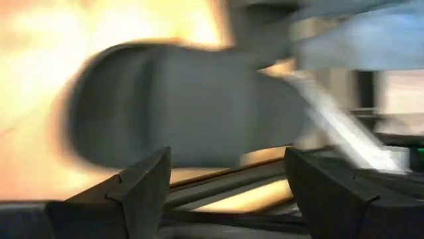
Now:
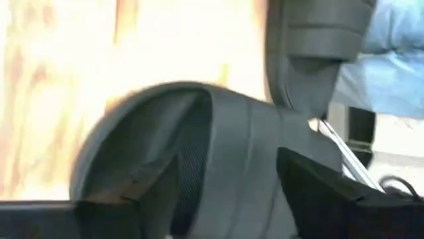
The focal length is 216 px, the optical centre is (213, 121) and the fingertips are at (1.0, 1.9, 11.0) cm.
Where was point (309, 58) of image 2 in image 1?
[258, 7]
